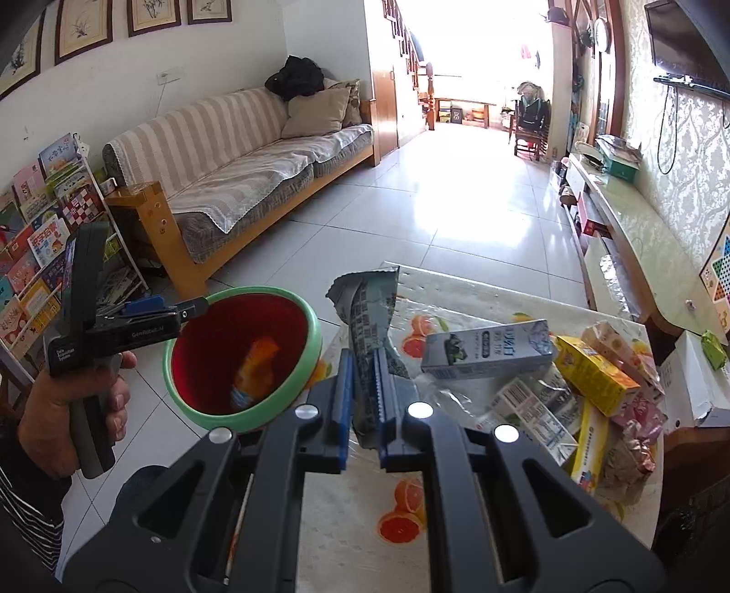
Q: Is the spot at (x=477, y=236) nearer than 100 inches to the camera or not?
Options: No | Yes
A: Yes
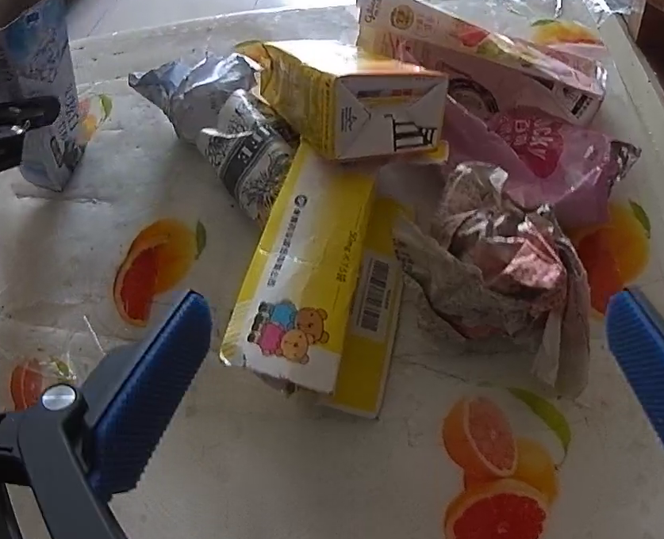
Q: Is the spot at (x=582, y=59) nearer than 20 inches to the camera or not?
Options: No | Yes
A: Yes
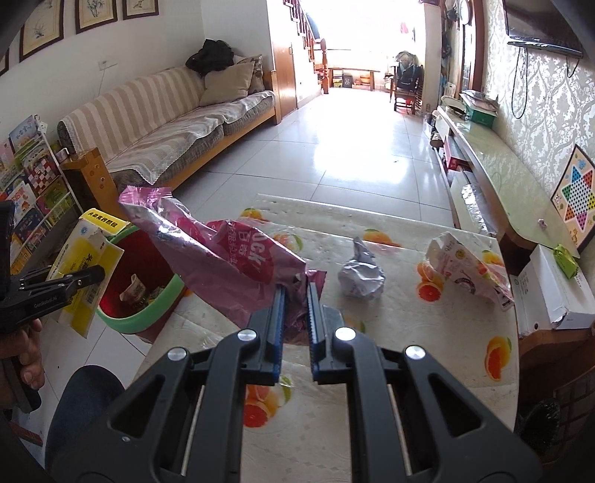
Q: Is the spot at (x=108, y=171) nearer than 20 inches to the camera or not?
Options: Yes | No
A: No
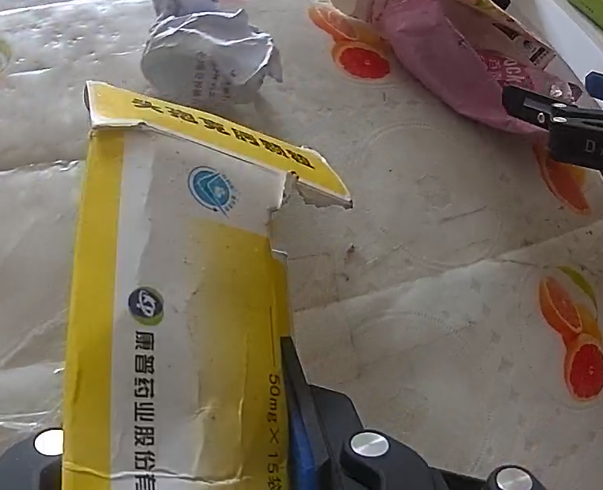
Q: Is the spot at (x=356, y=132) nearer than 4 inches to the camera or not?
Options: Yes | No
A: No
